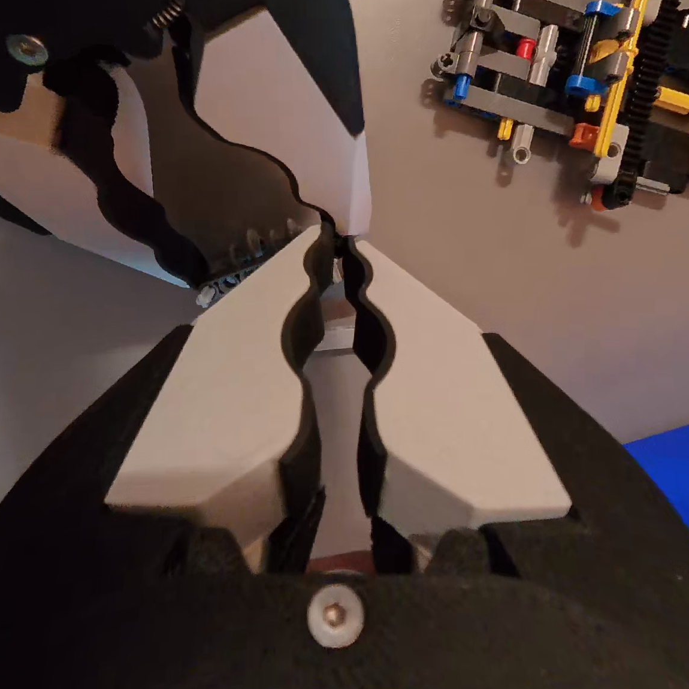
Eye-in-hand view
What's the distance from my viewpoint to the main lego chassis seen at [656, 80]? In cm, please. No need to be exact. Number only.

18

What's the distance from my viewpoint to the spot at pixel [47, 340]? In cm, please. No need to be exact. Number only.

19

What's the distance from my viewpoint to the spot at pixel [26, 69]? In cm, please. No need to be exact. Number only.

8

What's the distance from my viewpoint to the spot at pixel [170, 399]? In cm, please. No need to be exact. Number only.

8

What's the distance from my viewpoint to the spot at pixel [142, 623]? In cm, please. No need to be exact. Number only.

5

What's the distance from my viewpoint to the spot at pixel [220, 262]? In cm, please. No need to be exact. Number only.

18

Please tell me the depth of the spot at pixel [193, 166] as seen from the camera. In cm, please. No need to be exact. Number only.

18

